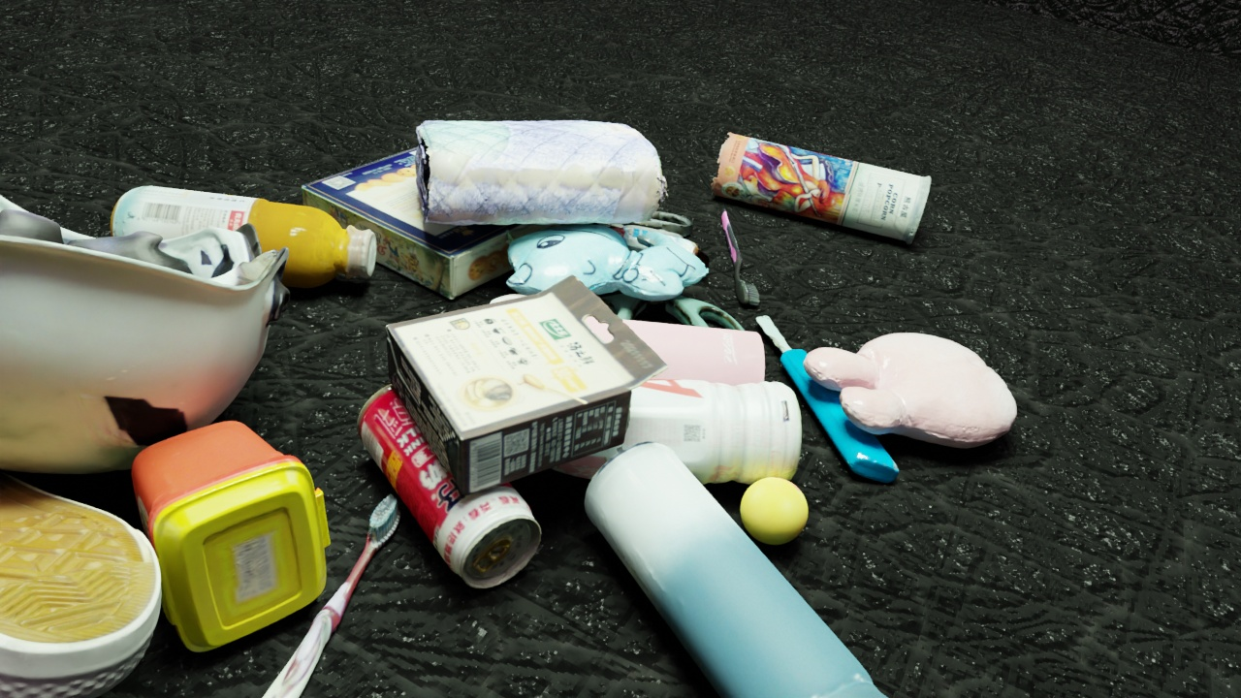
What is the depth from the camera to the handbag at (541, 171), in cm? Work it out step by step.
Edge pixels: (417, 171), (662, 171)
Real size across the line of sight ≈ 20.5 cm
Size in pixels = 662 - 417 = 245 px
Focal length ≈ 890 px
Distance = focal length · real size / size in pixels = 890 · 20.5 / 245 = 74.5 cm
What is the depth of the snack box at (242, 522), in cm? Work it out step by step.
Edge pixels: (210, 424), (261, 629)
Real size across the line of sight ≈ 10.6 cm
Size in pixels = √((261 - 210)² + (629 - 424)²) = 211 px
Distance = focal length · real size / size in pixels = 890 · 10.6 / 211 = 44.7 cm
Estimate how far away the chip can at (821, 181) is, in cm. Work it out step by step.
Edge pixels: (718, 161), (923, 210)
Real size across the line of sight ≈ 22.2 cm
Size in pixels = √((923 - 718)² + (210 - 161)²) = 211 px
Distance = focal length · real size / size in pixels = 890 · 22.2 / 211 = 93.6 cm
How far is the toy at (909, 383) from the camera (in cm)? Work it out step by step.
Edge pixels: (805, 368), (1015, 402)
Real size across the line of sight ≈ 15.7 cm
Size in pixels = √((1015 - 805)² + (402 - 368)²) = 213 px
Distance = focal length · real size / size in pixels = 890 · 15.7 / 213 = 65.6 cm
